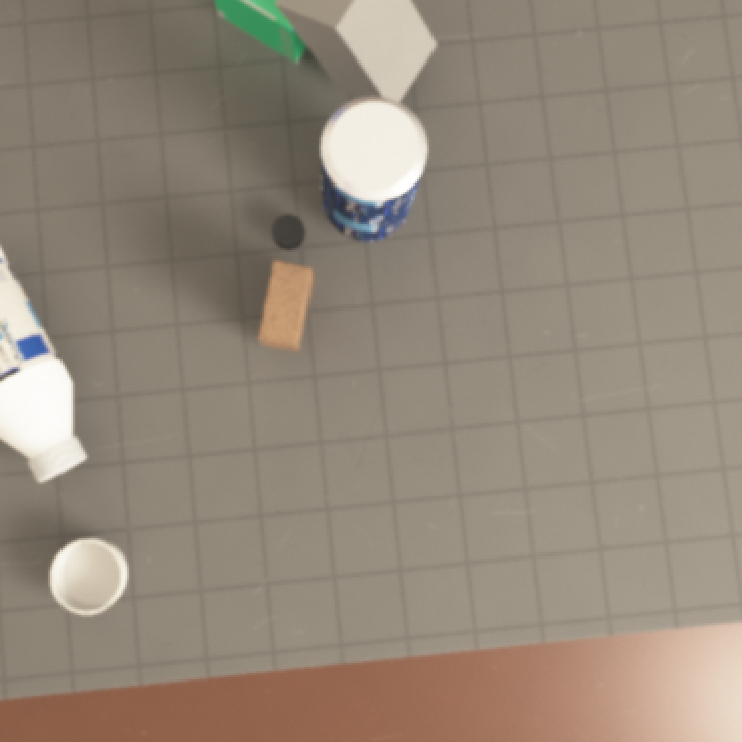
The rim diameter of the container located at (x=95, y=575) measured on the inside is 0.04 m.
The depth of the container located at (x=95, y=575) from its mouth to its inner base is 0.02 m.
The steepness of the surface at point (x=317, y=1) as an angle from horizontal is 27 deg.
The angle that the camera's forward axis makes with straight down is 4 deg.
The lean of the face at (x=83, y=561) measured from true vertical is 90 deg.
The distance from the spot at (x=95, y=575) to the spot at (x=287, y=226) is 0.23 m.
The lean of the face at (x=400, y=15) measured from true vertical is 27 deg.
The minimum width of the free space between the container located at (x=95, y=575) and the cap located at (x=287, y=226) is 0.20 m.
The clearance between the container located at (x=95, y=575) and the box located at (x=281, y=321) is 0.14 m.
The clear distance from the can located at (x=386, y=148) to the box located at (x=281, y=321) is 0.03 m.
